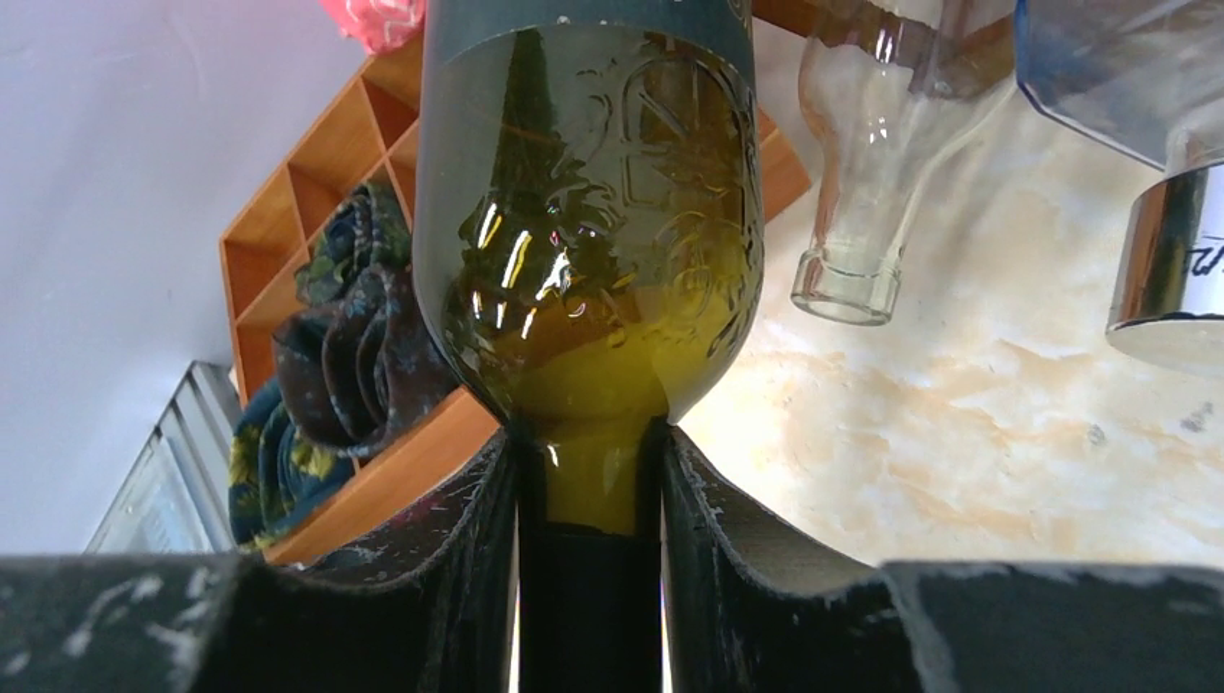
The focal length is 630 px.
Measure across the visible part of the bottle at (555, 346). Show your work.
Physical size ≈ 5.7 cm
Edges: (440, 346), (739, 346)
Size in pixels = 739 - 440 = 299 px
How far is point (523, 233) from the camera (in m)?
0.11
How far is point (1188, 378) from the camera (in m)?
0.19
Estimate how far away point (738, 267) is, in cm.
11.5
